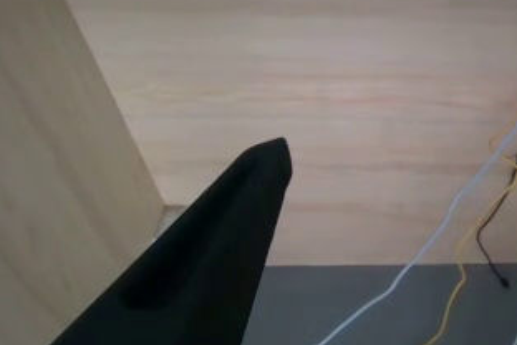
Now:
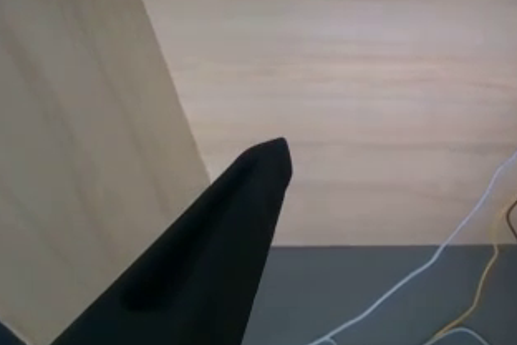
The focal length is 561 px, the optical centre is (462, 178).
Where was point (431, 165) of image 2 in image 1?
[394, 185]
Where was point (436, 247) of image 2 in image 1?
[402, 268]
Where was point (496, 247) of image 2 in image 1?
[463, 269]
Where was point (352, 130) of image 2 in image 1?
[308, 150]
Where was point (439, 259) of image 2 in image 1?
[405, 280]
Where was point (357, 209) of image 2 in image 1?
[319, 230]
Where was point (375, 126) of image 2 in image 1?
[332, 146]
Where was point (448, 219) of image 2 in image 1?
[415, 239]
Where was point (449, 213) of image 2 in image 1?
[417, 233]
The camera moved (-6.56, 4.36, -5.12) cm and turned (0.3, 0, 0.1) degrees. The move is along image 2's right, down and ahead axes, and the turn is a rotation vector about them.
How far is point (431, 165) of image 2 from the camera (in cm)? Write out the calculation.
Same point in image 1: (394, 185)
Lens distortion: small
Corrected for the turn = (394, 185) rotated by (-0.3, 0, -0.1) degrees = (394, 188)
Shift in x = 394 - 431 = -37 px
Pixels from centre = 394 - 462 = -68 px
Depth = (focal length * move right - pixels from centre * move ahead) / shift = (561 * (-6.56) - (-68) * (-5.12)) / (-37) = (-3680.16 - 348.16) / (-37) = -4028.32 / (-37) = 108.9 cm
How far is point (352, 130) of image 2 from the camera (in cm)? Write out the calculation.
Same point in image 1: (308, 150)
Lens distortion: small
Corrected for the turn = (308, 150) rotated by (-0.3, 0, -0.1) degrees = (308, 153)
Shift in x = 308 - 352 = -44 px
Pixels from centre = 308 - 462 = -154 px
Depth = (focal length * move right - pixels from centre * move ahead) / shift = (561 * (-6.56) - (-154) * (-5.12)) / (-44) = (-3680.16 - 788.48) / (-44) = -4468.64 / (-44) = 101.6 cm
